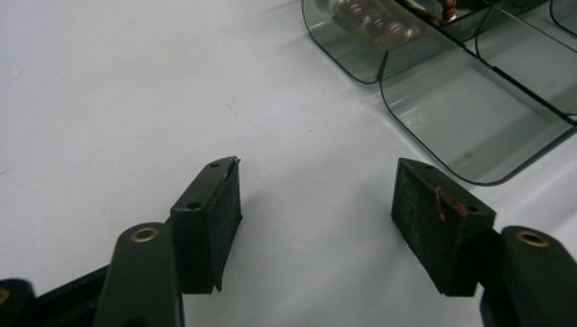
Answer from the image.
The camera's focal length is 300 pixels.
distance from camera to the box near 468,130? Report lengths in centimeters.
12.4
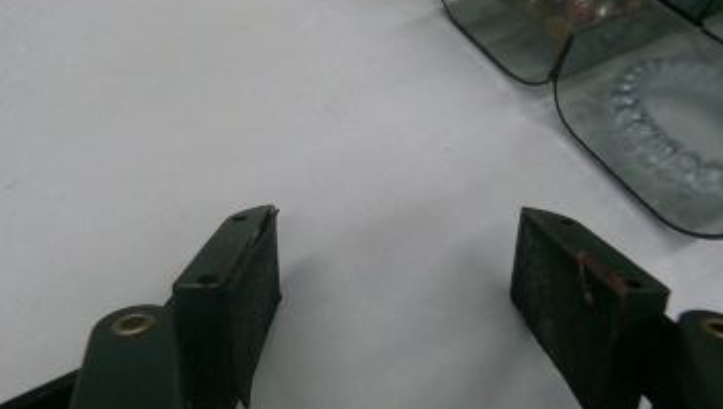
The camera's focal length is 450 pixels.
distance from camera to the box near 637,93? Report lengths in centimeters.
10.8
